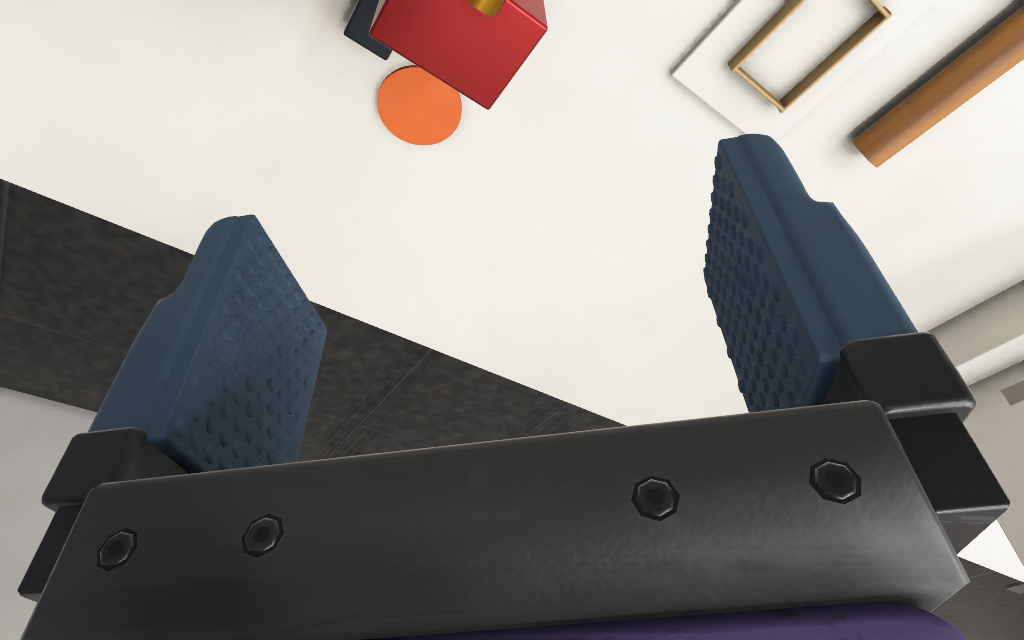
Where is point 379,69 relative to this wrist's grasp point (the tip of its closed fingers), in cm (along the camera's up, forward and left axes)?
(18.3, 34.3, 10.2)

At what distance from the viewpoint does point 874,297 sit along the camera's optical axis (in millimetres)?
81

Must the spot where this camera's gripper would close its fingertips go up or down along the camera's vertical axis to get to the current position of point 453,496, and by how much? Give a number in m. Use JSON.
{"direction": "down", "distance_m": 0.035}

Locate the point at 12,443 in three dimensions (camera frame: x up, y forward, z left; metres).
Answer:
(-0.424, 2.041, 1.714)

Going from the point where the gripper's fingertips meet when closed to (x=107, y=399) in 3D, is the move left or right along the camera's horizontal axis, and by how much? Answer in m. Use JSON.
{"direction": "left", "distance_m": 0.060}

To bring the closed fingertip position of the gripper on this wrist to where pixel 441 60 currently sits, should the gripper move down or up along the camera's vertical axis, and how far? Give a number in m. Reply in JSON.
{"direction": "up", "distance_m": 0.131}

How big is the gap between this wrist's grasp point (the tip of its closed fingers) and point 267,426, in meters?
0.059

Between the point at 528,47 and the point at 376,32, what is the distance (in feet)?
0.275

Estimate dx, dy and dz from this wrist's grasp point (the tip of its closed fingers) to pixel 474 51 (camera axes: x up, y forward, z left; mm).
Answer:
(135, 204, 17)

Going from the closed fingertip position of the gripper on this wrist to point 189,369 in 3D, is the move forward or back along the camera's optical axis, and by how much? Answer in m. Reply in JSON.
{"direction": "back", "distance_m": 0.035}

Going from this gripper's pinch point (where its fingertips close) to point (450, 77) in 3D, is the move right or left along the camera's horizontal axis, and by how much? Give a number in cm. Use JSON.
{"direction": "left", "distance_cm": 3.2}

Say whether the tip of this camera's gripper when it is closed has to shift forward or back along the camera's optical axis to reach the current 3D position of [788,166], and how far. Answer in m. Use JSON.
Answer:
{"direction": "back", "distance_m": 0.028}

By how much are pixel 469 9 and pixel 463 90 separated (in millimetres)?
46

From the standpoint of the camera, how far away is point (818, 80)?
465 mm

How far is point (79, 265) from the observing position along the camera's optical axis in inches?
66.34

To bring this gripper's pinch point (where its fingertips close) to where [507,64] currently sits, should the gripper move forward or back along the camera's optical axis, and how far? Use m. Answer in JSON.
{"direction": "forward", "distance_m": 0.210}

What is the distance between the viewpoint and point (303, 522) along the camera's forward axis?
0.066m

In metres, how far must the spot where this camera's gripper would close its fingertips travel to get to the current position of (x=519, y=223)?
0.471

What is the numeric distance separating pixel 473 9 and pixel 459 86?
1.74 inches

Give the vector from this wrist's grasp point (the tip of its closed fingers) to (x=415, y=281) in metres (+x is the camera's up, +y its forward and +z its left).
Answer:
(0.026, 0.522, 0.102)
